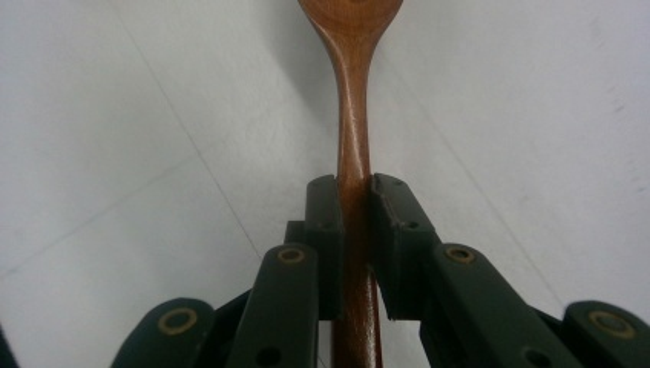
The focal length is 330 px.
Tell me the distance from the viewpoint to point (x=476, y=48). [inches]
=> 5.7
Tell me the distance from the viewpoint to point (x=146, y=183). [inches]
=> 5.7
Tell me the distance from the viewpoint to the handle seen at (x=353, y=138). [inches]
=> 4.0
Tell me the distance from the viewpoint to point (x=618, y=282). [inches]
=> 5.3
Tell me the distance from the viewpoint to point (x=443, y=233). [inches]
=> 5.4
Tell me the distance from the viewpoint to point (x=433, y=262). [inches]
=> 2.8
